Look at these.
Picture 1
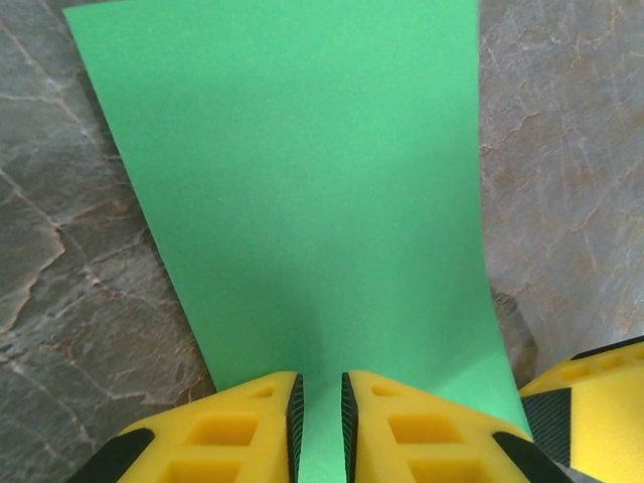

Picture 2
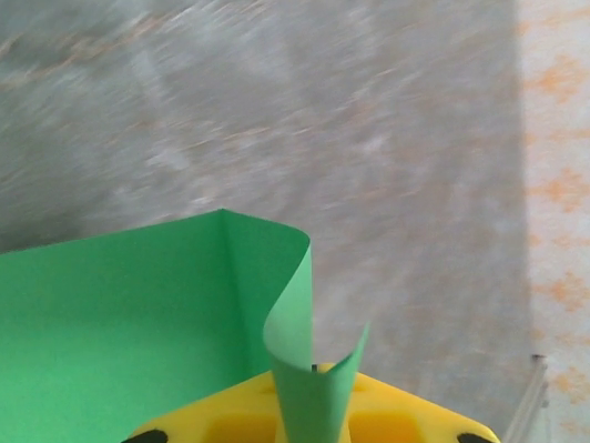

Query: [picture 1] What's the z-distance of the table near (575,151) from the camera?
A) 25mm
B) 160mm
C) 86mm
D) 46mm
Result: B
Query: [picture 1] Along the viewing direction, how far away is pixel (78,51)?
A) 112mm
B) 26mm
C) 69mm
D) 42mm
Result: C
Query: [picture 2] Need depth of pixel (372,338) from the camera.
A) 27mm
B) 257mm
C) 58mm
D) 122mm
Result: B
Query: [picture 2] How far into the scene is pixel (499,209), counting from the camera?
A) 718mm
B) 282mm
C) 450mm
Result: C
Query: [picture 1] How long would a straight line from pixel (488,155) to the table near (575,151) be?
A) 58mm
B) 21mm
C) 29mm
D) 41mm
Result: A
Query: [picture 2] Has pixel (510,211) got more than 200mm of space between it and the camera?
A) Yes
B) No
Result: A
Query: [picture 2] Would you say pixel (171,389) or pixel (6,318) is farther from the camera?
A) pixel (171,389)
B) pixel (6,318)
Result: A
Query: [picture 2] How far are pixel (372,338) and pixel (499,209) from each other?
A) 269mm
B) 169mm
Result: A
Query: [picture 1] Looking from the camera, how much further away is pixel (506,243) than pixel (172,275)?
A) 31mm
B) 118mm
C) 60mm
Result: C
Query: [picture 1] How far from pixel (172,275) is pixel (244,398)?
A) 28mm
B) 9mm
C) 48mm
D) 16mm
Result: A
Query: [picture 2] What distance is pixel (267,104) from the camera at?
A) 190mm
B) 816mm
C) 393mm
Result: A
